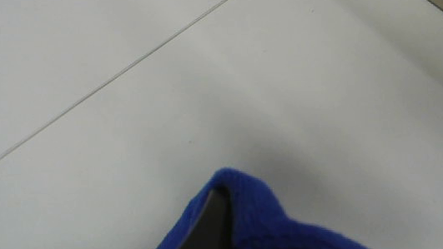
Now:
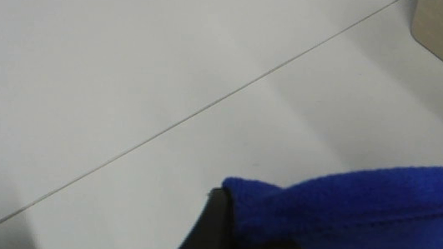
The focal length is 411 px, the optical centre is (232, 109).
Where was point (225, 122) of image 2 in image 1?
[150, 88]
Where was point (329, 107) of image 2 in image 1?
[279, 56]
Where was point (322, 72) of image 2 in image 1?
[266, 11]
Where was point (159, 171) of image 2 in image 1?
[68, 161]
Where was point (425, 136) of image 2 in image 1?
[394, 82]
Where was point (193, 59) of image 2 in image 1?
[99, 7]
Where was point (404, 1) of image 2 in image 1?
out of view
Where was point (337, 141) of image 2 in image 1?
[291, 99]
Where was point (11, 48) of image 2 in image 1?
out of view
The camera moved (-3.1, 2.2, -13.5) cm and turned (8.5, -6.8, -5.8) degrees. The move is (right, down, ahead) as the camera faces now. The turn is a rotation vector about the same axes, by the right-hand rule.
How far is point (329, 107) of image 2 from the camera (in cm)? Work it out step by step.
In image 1: (279, 56)
Lens distortion: small
Corrected for the turn = (279, 56) rotated by (-8.5, 6.8, 5.8) degrees = (331, 124)
Shift in y = 124 - 107 = 17 px
Pixels from centre = 124 - 109 = 15 px
Depth = (focal length * move down - pixels from centre * move ahead) / shift = (411 * 2.2 - 15 * (-13.5)) / 17 = (904.2 - (-202.5)) / 17 = 1106.7 / 17 = 65.1 cm
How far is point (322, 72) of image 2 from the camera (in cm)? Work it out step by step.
In image 1: (266, 11)
Lens distortion: small
Corrected for the turn = (266, 11) rotated by (-8.5, 6.8, 5.8) degrees = (321, 79)
Shift in y = 79 - 72 = 7 px, too small to triangulate
Depth by eye ≈ 68.0 cm
